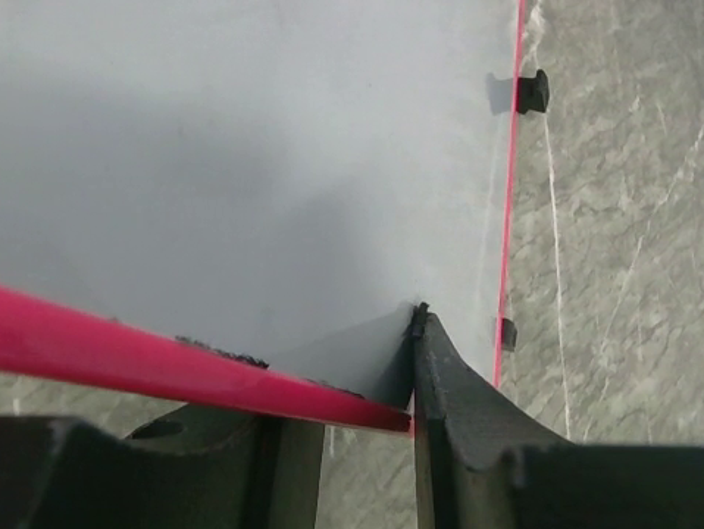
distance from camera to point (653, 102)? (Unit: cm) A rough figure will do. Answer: 42 cm
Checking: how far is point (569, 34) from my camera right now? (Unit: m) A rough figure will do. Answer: 0.39 m
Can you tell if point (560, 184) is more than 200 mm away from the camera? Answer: yes
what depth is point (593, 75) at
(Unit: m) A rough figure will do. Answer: 0.39 m
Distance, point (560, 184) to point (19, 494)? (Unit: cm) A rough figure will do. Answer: 37 cm
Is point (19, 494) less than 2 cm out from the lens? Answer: no
